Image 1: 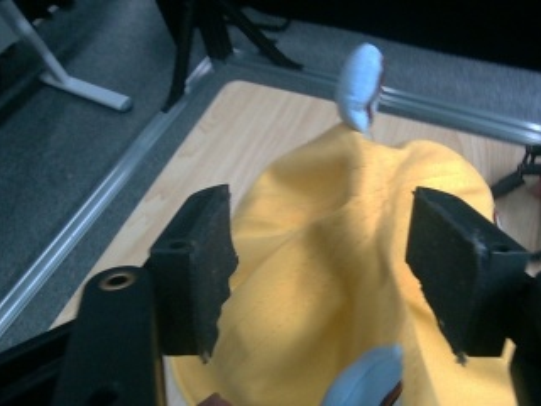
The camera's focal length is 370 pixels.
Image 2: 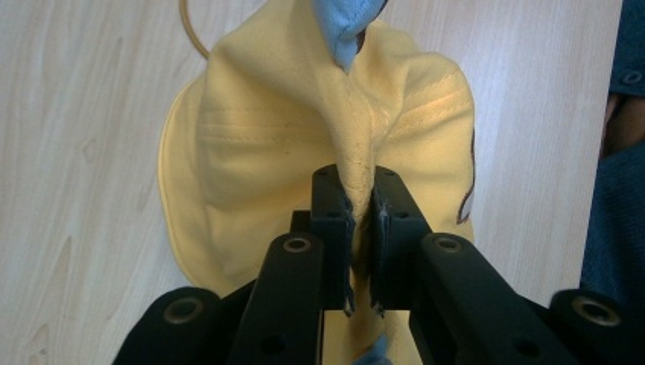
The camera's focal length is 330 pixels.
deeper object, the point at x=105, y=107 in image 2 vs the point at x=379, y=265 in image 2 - The point at x=105, y=107 in image 2
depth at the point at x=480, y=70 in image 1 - 139 centimeters
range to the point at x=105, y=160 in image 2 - 28 centimeters
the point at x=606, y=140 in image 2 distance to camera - 29 centimeters
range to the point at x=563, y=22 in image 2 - 27 centimeters
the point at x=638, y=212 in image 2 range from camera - 26 centimeters
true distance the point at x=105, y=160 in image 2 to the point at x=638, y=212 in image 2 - 44 centimeters
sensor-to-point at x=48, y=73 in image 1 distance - 163 centimeters
